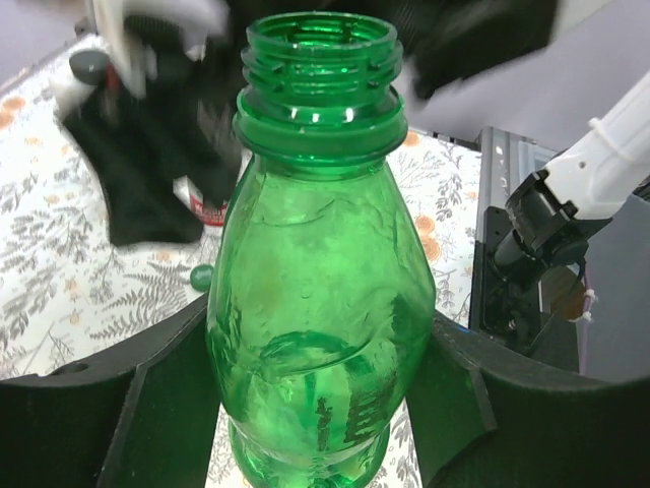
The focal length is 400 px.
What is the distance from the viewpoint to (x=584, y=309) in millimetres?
490

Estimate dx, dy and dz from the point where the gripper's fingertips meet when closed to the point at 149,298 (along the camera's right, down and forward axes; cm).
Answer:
(-17.7, 3.6, 27.3)

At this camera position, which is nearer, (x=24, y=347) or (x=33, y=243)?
(x=24, y=347)

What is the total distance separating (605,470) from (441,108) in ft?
2.324

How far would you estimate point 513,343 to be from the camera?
1.451ft

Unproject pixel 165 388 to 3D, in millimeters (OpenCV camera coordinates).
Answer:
(-32, 30, 84)

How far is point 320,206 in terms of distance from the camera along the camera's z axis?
0.075 meters

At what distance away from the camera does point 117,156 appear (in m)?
0.194

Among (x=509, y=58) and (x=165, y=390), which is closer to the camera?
(x=165, y=390)

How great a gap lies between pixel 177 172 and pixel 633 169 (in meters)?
0.360

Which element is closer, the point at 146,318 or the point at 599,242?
the point at 146,318

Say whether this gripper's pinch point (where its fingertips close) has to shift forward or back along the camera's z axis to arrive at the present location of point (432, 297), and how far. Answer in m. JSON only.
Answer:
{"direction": "back", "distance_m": 0.049}

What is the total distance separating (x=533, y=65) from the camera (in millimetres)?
591

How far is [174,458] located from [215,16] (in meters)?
0.174

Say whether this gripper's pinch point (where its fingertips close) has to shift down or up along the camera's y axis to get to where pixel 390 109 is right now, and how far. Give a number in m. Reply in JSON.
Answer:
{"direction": "up", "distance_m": 0.044}

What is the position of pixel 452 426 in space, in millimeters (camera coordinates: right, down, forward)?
(29, 38, 85)

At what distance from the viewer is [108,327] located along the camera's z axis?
1.306ft

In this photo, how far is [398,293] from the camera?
0.086 meters

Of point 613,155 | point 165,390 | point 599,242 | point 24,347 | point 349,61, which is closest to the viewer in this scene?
point 349,61

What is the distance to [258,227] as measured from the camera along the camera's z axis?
0.259 feet

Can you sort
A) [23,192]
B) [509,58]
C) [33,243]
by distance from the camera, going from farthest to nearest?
[23,192]
[33,243]
[509,58]

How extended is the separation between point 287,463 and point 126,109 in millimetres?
171

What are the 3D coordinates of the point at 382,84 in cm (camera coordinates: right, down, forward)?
(1.1, -2.8, 6.8)

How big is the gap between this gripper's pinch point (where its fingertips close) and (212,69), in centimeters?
12.4

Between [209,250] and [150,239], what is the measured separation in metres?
0.209

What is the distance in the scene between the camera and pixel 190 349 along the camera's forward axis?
100 millimetres

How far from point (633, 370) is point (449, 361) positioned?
512 mm
